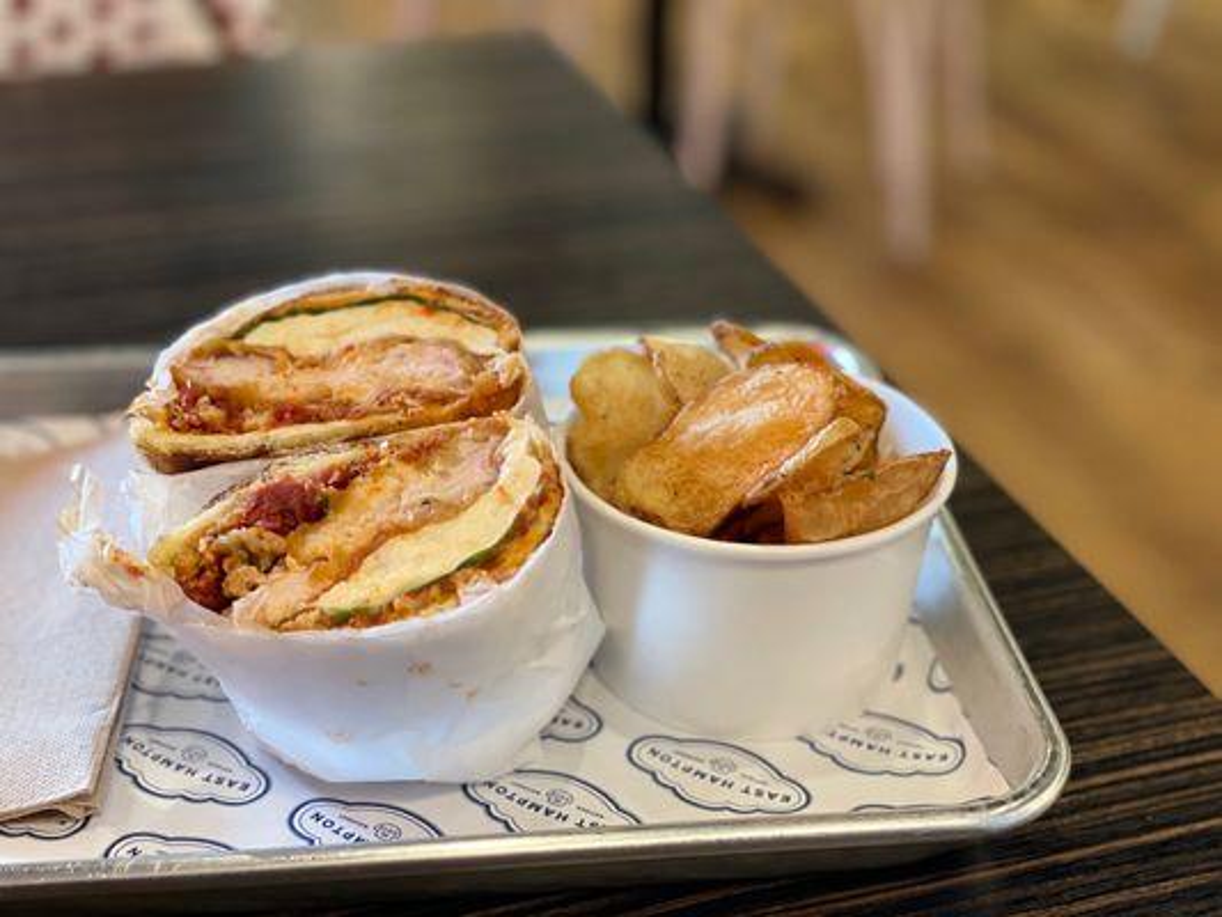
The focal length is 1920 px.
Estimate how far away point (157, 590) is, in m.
0.434
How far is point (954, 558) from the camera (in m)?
0.536
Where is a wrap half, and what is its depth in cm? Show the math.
Position in the image: (372, 599)
Opposite edges: (65, 567), (597, 617)
Size in the image = sqrt((597 - 65)^2 + (617 - 567)^2) = 534 px
Real size ≈ 12.7 cm
Depth = focal length * real size / size in the image = 1920 * 12.7 / 534 = 45.7 cm
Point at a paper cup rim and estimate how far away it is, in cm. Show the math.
Position in the image: (778, 551)
Opposite edges: (581, 505), (948, 496)
Size in the image = sqrt((948 - 581)^2 + (505 - 496)^2) = 367 px
Real size ≈ 8.8 cm
Depth = focal length * real size / size in the image = 1920 * 8.8 / 367 = 46.0 cm
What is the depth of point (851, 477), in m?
0.470
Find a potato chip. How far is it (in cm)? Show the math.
Position in the image: (725, 445)
Opposite edges: (631, 512), (828, 372)
Size in the image = sqrt((828 - 631)^2 + (512 - 372)^2) = 242 px
Real size ≈ 5.9 cm
Depth = focal length * real size / size in the image = 1920 * 5.9 / 242 = 46.8 cm
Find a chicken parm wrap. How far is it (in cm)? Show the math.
Position in the image: (370, 530)
Opposite edges: (154, 567), (558, 480)
Size in the image = sqrt((558 - 154)^2 + (567 - 480)^2) = 413 px
Real size ≈ 9.9 cm
Depth = focal length * real size / size in the image = 1920 * 9.9 / 413 = 46.0 cm
